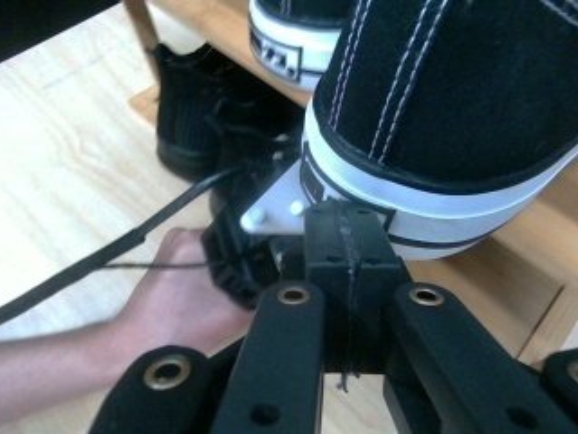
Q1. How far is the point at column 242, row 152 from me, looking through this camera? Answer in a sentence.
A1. In this image, the depth of the point at column 242, row 152 is roughly 0.249 m.

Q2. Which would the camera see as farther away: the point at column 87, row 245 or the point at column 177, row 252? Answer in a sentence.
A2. Of the pair the point at column 87, row 245 and the point at column 177, row 252, the one farther out is the point at column 87, row 245.

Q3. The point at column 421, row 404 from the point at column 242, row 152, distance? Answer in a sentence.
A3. The direct distance between the point at column 421, row 404 and the point at column 242, row 152 works out to 0.202 m.

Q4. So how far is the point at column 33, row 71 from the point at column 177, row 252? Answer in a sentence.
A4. The vector from the point at column 33, row 71 to the point at column 177, row 252 has a length of 0.382 m.

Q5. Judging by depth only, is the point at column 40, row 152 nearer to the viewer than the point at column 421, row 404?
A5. no

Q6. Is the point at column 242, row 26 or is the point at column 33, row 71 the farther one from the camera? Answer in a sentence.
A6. Comparing the point at column 242, row 26 with the point at column 33, row 71, the object at greater depth is the point at column 33, row 71.

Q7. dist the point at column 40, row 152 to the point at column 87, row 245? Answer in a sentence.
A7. The distance separating the point at column 40, row 152 and the point at column 87, row 245 is roughly 0.133 m.

